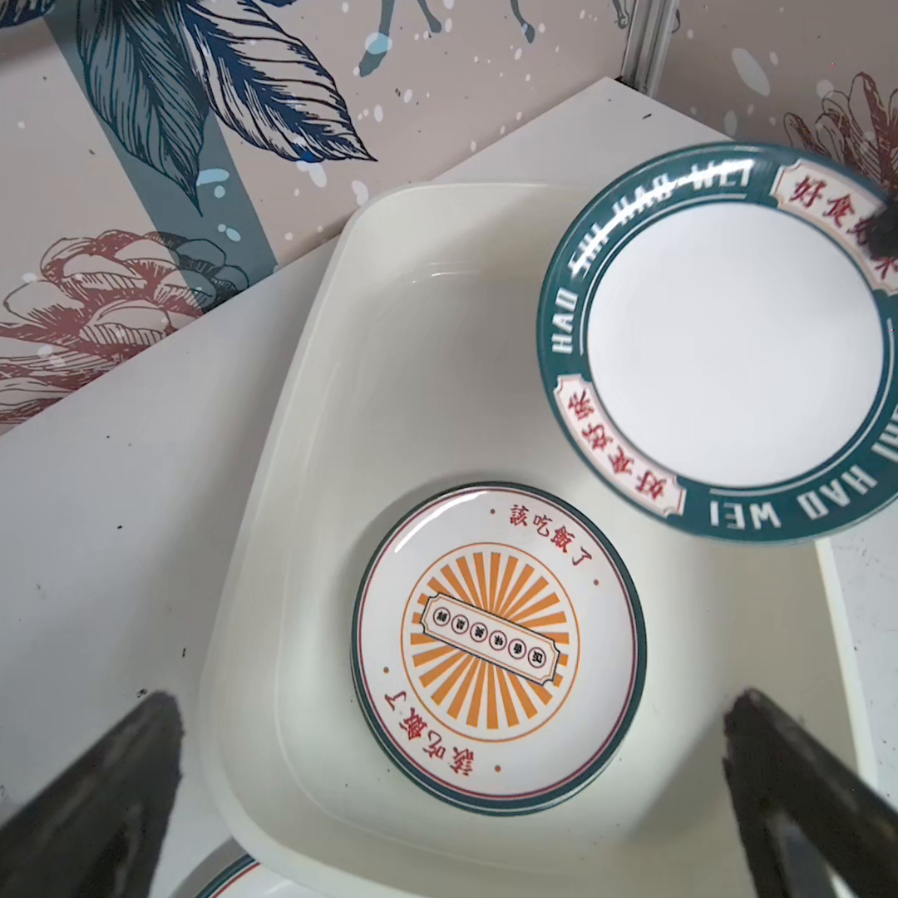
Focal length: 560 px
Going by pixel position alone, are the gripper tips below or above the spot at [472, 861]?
above
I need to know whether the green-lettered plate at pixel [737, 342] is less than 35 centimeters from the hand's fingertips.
yes
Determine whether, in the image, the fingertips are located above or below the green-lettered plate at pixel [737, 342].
below
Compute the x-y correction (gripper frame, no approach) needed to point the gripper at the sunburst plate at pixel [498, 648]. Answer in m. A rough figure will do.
right 0.03 meters, down 0.20 meters
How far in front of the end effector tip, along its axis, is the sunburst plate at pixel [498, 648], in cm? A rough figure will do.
18 centimeters
